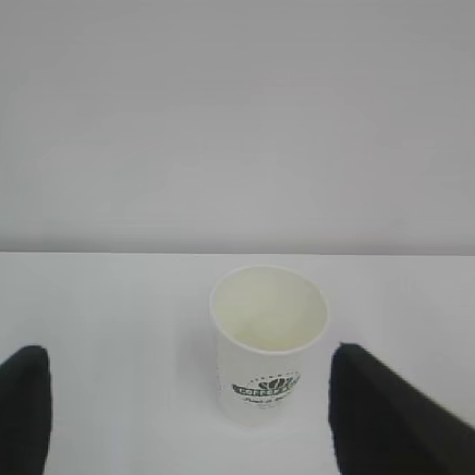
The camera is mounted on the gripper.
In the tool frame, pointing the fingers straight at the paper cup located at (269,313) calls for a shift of 7.0 centimetres to the right and 14.5 centimetres down.
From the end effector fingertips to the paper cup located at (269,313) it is 34.2 centimetres.
